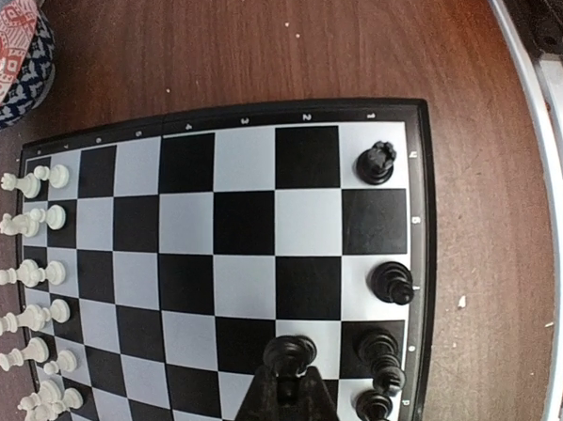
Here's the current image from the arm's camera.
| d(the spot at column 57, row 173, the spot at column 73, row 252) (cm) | 5.2 |
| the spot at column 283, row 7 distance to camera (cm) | 17.7 |
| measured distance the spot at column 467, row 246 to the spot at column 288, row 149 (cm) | 10.9 |
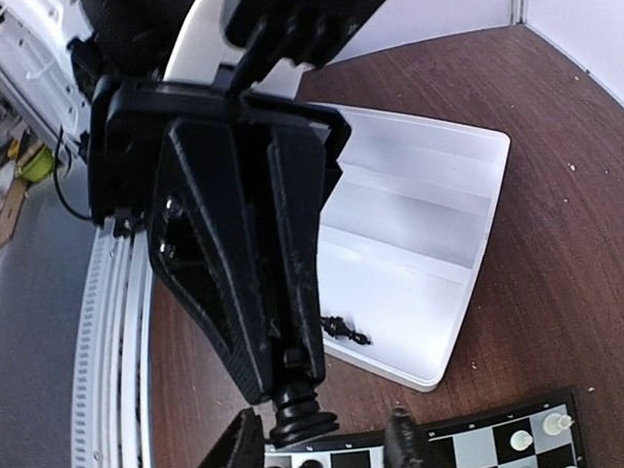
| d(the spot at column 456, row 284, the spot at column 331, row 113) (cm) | 22.6 |
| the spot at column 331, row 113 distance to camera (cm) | 14.1 |
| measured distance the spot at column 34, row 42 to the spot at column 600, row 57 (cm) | 78.5 |
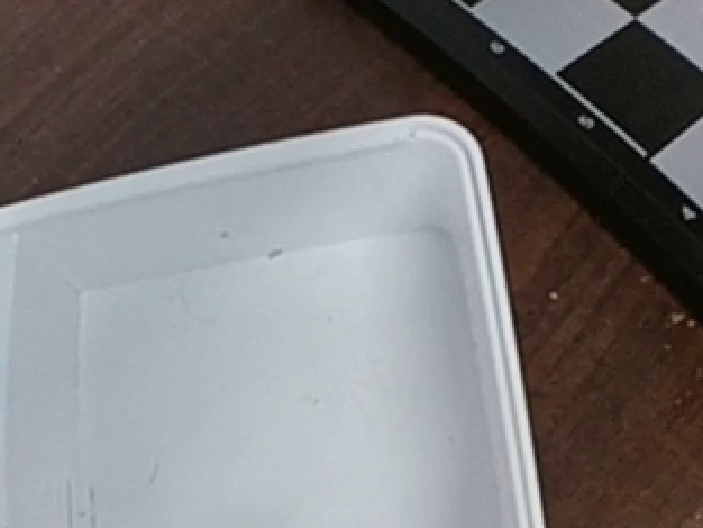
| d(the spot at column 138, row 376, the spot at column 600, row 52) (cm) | 14.3 |
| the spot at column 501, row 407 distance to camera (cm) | 12.7 |
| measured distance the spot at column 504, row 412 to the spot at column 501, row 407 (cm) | 0.2 |
